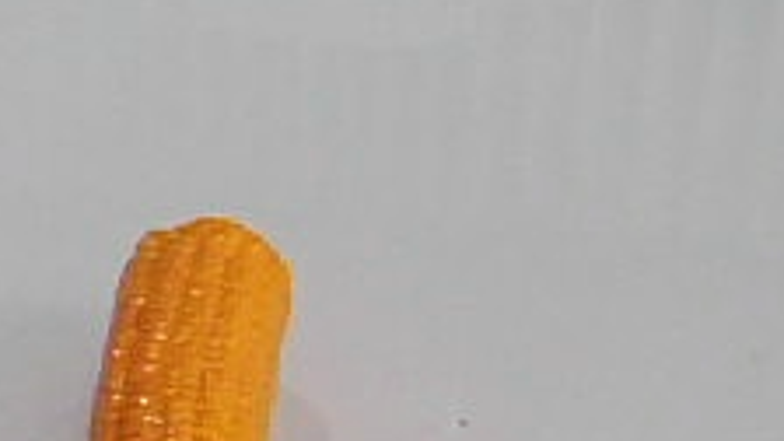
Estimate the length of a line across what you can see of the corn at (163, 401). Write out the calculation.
Actual size ≈ 4.2 cm
Endpoints: (100, 388), (271, 423)
Apparent size = √((271 - 100)² + (423 - 388)²) = 175 px
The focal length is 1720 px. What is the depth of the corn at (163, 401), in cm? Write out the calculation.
Distance = focal length × actual size / apparent size = 1720 × 4.2 / 175 = 41.3 cm
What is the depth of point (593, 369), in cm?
48.4
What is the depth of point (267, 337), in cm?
43.6
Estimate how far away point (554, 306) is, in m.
0.516
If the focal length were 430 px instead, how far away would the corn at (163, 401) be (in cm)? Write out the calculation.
Distance = focal length × actual size / apparent size = 430 × 4.2 / 175 = 10.3 cm
